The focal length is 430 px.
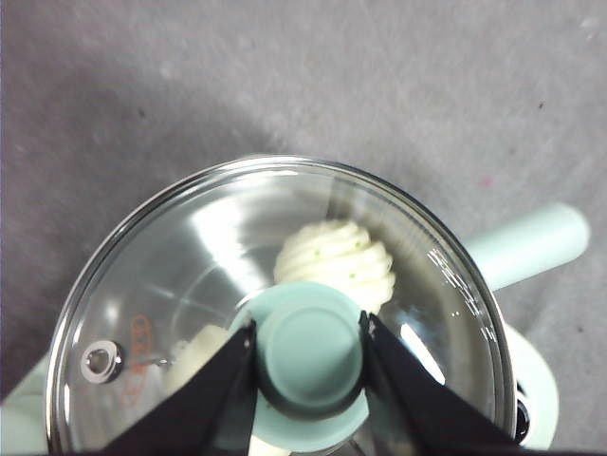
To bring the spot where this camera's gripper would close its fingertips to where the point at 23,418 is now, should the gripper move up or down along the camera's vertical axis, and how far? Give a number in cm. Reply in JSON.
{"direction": "down", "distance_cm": 5.7}

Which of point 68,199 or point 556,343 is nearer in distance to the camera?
point 68,199

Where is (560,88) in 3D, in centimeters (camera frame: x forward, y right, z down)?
(37.2, 21.4, -12.0)

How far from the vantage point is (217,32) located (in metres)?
0.342

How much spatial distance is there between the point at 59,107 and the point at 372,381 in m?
0.312

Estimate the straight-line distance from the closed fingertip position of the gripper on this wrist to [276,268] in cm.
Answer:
6.9

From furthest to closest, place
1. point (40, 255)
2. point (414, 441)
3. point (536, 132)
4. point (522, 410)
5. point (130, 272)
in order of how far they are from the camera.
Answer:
1. point (536, 132)
2. point (40, 255)
3. point (522, 410)
4. point (130, 272)
5. point (414, 441)

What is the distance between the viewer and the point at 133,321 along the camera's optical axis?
0.155m

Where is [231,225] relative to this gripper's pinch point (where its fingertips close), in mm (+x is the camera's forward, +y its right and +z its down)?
(50, -33, -31)

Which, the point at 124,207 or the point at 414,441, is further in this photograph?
the point at 124,207

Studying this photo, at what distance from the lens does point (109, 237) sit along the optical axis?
15.2 cm

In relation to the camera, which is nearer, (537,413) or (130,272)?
(130,272)

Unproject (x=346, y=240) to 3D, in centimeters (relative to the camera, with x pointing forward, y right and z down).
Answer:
(18.7, 1.6, 0.5)

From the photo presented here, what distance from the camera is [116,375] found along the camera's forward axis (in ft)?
0.485

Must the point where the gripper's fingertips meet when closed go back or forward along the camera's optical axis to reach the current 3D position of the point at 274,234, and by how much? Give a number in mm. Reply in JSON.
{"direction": "forward", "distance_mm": 60}

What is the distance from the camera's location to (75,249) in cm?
29.4

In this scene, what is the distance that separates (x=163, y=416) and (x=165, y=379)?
93 millimetres

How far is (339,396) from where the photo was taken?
0.106m

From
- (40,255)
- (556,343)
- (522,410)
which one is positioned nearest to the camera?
(522,410)

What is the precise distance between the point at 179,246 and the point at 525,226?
6.53 inches

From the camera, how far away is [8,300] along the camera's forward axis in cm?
28.3

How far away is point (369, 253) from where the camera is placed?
18.5 cm

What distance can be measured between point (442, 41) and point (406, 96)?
2.48 inches

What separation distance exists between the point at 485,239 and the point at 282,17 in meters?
0.250

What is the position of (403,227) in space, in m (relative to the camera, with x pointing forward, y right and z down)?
(0.180, 0.039, 0.000)

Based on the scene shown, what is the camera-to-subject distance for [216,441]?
0.083 m

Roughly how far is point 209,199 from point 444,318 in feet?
0.343
